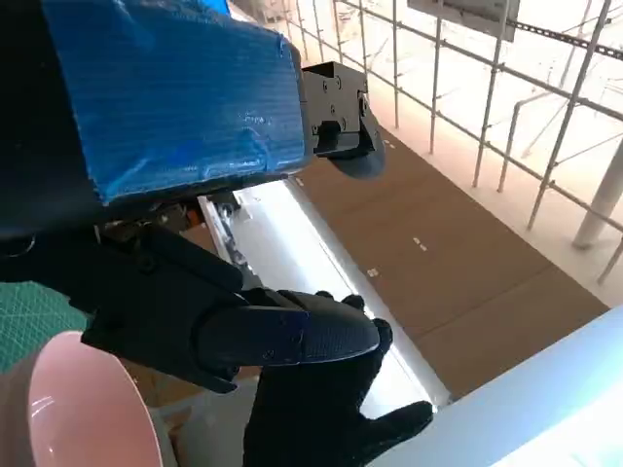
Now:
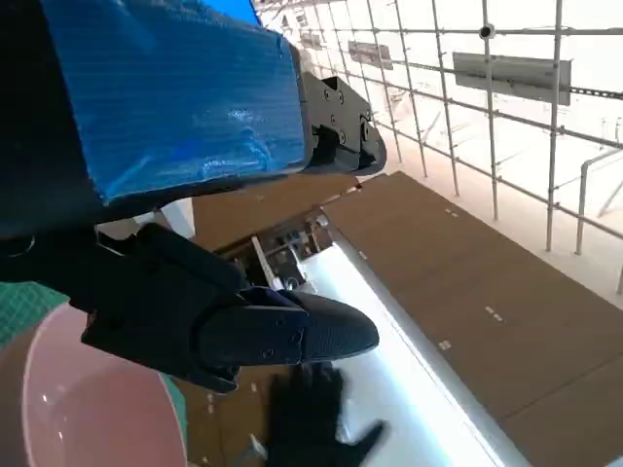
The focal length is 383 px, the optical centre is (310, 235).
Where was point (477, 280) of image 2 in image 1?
[408, 212]
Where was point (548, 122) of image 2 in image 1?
[491, 57]
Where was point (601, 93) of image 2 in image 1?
[543, 32]
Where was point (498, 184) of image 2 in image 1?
[437, 118]
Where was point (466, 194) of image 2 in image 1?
[405, 126]
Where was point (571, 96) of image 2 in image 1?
[516, 32]
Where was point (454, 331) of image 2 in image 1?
[382, 259]
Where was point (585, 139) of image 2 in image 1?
[521, 78]
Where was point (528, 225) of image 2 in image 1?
[459, 160]
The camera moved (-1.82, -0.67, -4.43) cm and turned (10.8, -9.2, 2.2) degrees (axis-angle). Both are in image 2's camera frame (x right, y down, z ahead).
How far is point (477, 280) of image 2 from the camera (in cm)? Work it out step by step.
Match in image 1: (408, 212)
Lens distortion: small
With the camera's turn undone = (408, 212) rotated by (-10.8, 9.2, -2.2) degrees = (478, 280)
Parallax in x = 478 − 477 = 1 px, too small to triangulate
Depth by eye ≈ 234.1 cm
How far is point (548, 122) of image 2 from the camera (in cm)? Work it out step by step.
Match in image 1: (491, 57)
Lens distortion: small
With the camera's turn undone = (491, 57) rotated by (-10.8, 9.2, -2.2) degrees = (550, 119)
Parallax in y = 119 − 122 = -3 px, too small to triangulate
Depth by eye ≈ 269.8 cm
